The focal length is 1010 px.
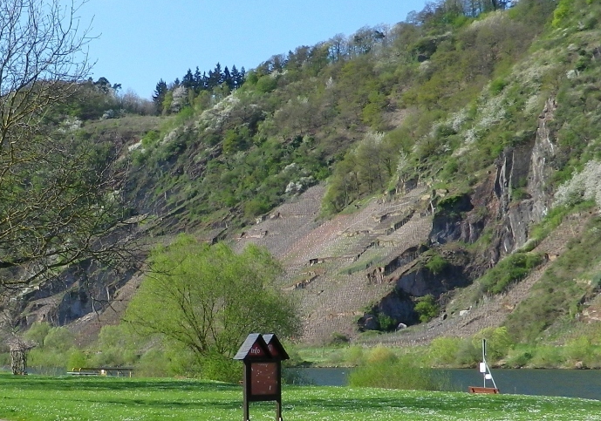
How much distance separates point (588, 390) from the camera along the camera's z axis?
56251 mm

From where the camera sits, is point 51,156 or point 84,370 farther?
point 84,370

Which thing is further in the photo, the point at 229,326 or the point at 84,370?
the point at 84,370

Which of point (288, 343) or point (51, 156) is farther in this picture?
point (288, 343)

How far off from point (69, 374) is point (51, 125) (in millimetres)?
21408

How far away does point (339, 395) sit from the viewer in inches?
1234

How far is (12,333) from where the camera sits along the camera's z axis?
263ft

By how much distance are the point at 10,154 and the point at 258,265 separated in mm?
24455

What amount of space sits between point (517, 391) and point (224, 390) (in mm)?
27476

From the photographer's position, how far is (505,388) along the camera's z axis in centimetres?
6166

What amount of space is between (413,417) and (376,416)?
0.84 meters

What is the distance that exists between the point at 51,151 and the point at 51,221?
2175mm

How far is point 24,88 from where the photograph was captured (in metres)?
31.0

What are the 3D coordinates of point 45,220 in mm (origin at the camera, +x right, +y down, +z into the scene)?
(-7902, 299, 31448)

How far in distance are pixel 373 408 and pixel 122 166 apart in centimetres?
1627

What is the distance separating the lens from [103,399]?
27.9 meters

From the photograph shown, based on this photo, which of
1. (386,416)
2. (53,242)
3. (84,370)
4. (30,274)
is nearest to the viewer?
(386,416)

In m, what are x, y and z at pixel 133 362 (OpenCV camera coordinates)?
(-12.73, 11.54, 76.84)

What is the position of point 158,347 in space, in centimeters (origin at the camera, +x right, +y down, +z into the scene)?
(-825, 795, 5864)

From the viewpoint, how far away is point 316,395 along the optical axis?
3139 cm

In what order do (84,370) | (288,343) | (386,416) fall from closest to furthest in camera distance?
1. (386,416)
2. (288,343)
3. (84,370)

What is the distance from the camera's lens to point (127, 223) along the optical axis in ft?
111

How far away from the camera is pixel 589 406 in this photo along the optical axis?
29.7 metres
